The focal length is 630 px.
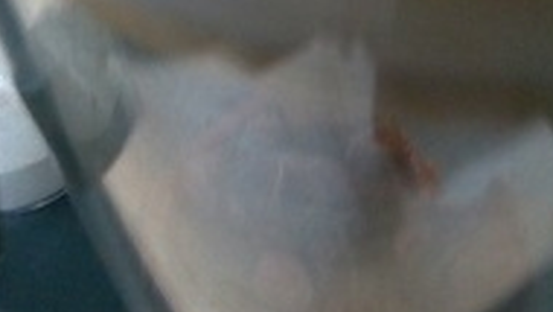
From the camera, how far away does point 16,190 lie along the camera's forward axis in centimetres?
16.2

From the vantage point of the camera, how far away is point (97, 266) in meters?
0.16

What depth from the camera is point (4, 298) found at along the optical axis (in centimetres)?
15.8

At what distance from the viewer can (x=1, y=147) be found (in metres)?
0.14

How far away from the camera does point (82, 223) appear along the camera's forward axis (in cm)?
17.0

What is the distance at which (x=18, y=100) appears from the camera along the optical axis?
13.2cm
